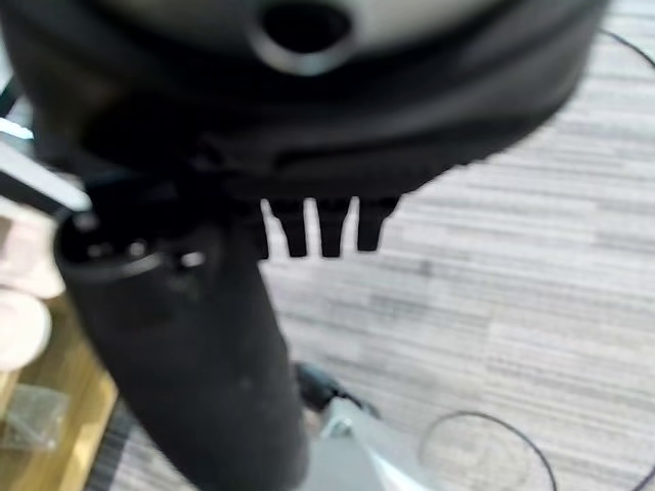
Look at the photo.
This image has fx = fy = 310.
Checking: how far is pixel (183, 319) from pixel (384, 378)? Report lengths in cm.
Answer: 51.8 cm
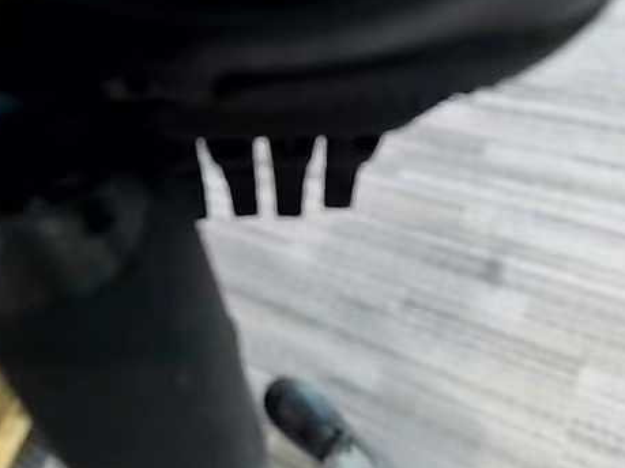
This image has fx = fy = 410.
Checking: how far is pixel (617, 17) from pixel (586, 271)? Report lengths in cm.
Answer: 38.3 cm
